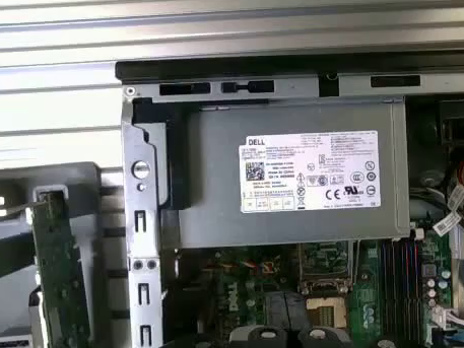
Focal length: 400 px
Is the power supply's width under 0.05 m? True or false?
false
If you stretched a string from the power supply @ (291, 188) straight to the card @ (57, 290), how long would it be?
0.215 m
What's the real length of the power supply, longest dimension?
0.120 m
